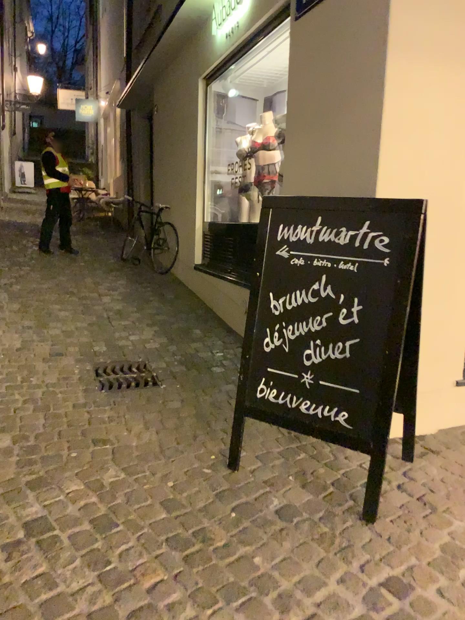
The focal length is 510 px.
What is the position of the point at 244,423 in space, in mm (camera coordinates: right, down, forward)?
(68, 632, 2691)

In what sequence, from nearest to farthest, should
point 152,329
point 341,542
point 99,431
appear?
1. point 341,542
2. point 99,431
3. point 152,329

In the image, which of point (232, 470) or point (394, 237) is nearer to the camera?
point (394, 237)

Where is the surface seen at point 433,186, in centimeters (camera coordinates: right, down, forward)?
(100, -58, 255)

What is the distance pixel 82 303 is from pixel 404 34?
11.7 ft

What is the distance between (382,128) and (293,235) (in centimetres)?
73

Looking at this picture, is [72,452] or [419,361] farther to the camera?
[419,361]

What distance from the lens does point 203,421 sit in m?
2.76

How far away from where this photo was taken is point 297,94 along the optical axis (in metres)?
3.11

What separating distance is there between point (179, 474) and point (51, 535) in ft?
1.97

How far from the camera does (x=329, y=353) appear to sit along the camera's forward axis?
210cm

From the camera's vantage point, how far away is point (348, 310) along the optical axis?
6.76 feet

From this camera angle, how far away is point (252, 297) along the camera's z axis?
7.43 feet

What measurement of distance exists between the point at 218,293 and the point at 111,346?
3.75 feet

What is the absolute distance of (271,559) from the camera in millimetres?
1770

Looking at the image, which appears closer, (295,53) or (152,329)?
(295,53)

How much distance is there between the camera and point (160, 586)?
5.35 ft

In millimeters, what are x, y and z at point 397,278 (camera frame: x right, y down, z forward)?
(629, -94, 1951)

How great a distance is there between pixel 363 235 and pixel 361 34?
114cm

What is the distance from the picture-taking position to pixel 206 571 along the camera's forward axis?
1.71m

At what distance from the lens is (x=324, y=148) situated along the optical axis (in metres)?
2.90

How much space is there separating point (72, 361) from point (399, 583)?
2.51 metres

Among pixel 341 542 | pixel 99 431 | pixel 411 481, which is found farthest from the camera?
pixel 99 431
